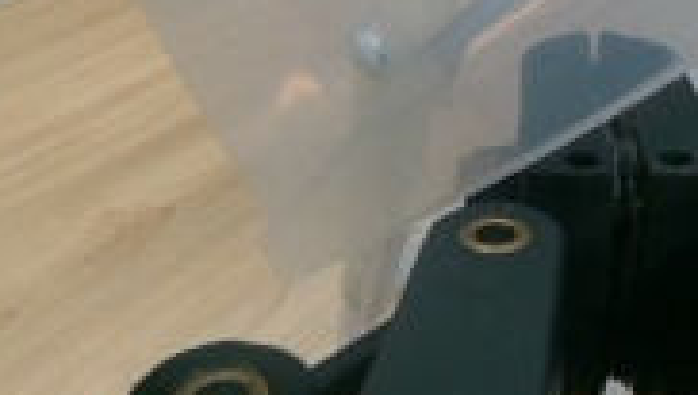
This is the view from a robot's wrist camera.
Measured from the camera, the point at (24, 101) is 42.3 cm away.
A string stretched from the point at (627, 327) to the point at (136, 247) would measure 29.8 cm.
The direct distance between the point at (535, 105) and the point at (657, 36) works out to 1.6 cm.
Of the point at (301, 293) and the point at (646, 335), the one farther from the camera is the point at (301, 293).
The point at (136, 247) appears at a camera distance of 36.4 cm.
